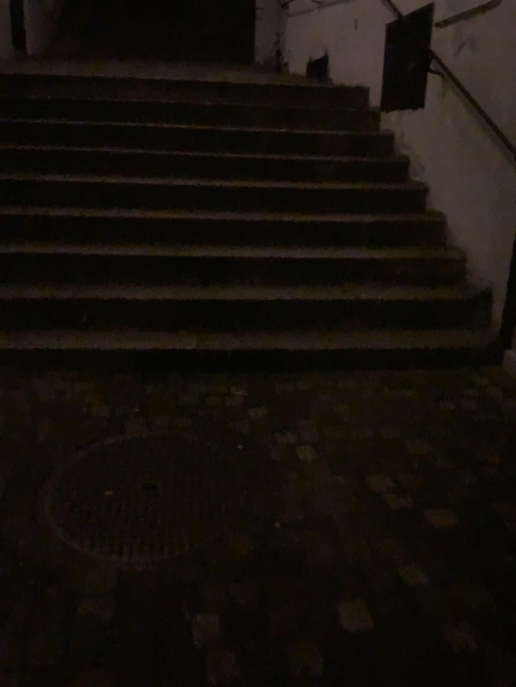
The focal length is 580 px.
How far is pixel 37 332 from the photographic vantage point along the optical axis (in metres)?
2.81

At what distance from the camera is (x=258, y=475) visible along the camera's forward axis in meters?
2.09

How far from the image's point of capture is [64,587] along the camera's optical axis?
5.14 feet

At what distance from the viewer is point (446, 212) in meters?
3.53

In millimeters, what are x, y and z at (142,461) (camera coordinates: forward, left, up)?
(2141, 424, -466)

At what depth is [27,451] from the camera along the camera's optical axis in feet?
7.01

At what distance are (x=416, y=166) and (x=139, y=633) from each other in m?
3.39

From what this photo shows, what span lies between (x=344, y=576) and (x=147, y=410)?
1.16m

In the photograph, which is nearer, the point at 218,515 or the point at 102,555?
the point at 102,555

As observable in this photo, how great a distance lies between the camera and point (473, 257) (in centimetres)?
327

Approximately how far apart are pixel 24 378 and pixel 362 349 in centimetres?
160

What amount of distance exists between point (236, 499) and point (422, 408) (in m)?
0.98

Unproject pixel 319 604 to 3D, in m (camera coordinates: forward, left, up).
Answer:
(1.53, -0.17, -0.71)

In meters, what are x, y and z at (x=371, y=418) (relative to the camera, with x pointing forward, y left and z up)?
(2.42, -0.48, -0.35)

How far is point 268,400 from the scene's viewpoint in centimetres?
258

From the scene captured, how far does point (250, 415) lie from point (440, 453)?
0.78 meters

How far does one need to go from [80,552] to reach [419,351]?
1.87 m

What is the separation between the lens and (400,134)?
13.7 ft

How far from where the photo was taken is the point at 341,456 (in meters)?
2.17
